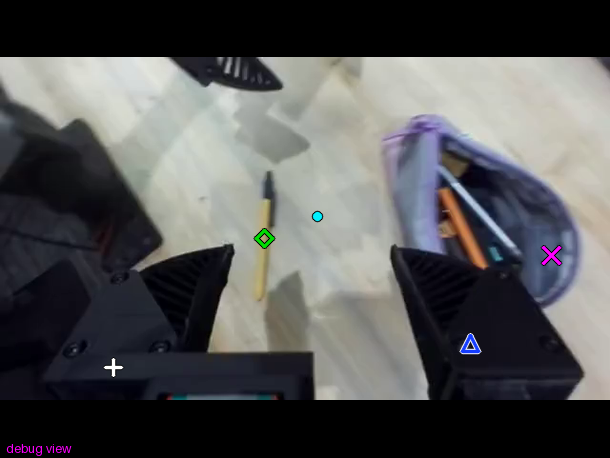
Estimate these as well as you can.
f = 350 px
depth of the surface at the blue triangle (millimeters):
101
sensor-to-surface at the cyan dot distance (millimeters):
400
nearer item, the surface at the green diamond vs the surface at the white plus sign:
surface at the white plus sign
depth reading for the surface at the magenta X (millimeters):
288
